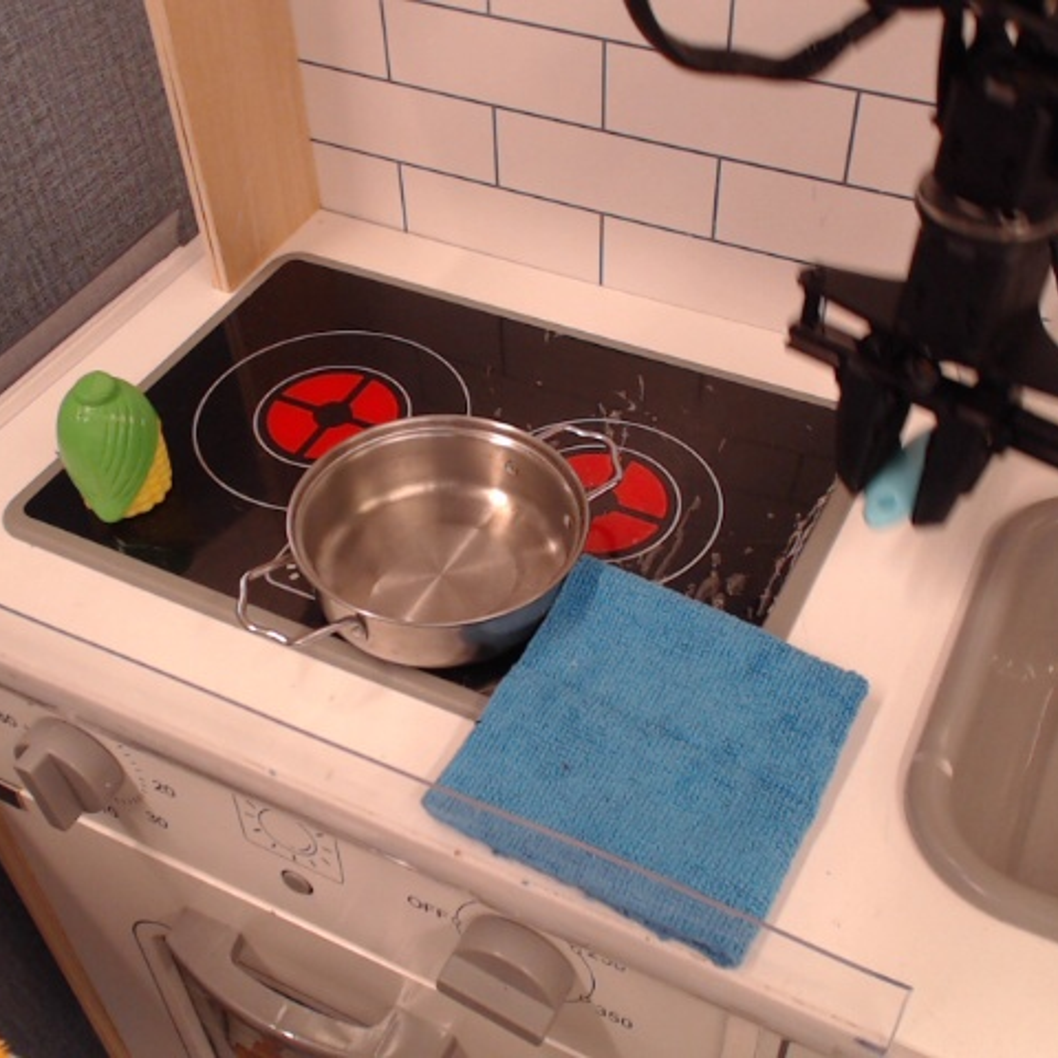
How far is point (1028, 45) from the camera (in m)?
0.365
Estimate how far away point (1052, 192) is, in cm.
36.9
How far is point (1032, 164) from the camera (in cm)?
34.9
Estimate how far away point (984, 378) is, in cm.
40.4
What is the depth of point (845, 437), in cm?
43.3
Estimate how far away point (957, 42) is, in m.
0.354
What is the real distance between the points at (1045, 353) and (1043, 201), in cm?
4.9
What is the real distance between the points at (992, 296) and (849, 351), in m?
0.053
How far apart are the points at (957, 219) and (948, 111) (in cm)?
2.8
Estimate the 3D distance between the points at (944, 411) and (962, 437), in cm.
1.0
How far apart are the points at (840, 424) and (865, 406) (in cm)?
1.3
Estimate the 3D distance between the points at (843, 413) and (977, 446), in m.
0.045
